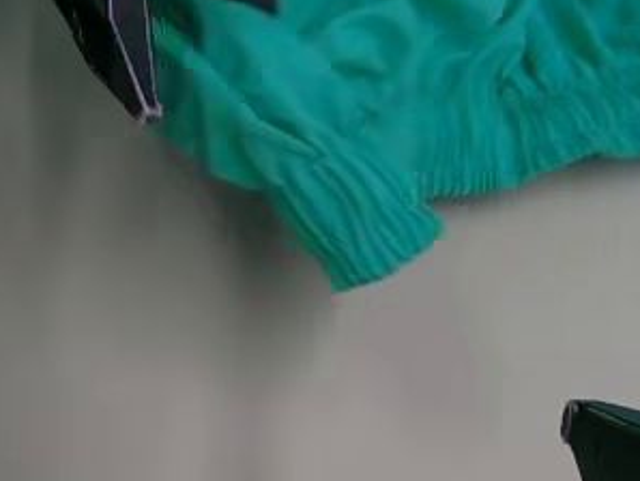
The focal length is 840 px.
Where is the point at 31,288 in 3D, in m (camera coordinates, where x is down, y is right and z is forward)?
(0.012, -0.071, 0.201)

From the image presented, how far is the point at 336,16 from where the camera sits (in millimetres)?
217

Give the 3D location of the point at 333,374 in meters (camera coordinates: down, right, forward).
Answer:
(0.032, 0.003, 0.199)

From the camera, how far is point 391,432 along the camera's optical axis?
193 millimetres

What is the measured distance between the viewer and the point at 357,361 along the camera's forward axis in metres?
0.202

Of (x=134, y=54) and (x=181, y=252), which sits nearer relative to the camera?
(x=134, y=54)

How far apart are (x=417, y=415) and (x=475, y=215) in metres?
0.059

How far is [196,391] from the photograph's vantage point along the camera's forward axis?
192mm

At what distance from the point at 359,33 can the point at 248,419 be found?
9.9 cm

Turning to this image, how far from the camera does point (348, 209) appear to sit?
181 millimetres

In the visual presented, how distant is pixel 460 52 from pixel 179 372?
11.3 centimetres

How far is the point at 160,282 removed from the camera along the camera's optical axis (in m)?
0.208

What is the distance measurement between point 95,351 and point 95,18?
0.263 ft

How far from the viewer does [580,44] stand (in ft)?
0.811

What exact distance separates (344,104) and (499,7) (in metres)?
0.068

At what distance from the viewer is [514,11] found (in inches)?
9.50

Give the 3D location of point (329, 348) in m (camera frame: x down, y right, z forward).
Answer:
(0.026, 0.002, 0.202)

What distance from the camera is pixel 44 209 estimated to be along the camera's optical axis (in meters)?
0.216

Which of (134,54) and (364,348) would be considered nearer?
(134,54)

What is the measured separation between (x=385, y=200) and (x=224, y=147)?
3.7 cm
